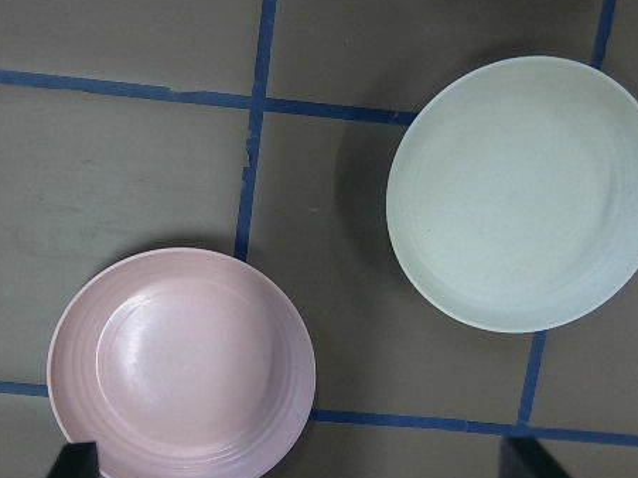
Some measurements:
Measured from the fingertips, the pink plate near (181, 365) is 0.368 m away.
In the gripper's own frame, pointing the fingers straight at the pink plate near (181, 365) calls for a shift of 0.065 m to the left and 0.099 m down.
